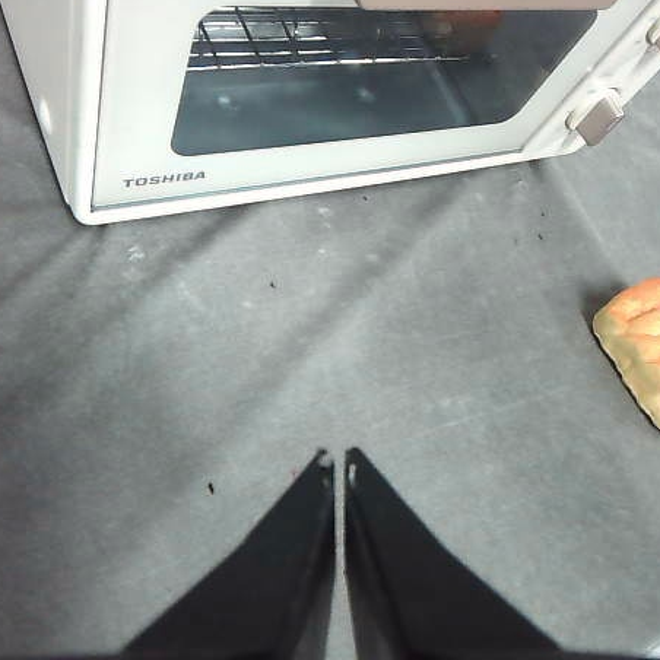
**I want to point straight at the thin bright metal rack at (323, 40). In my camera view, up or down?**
Up, in the camera frame.

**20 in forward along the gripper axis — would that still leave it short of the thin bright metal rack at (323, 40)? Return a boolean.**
False

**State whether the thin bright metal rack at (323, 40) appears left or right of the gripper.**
Easy: left.

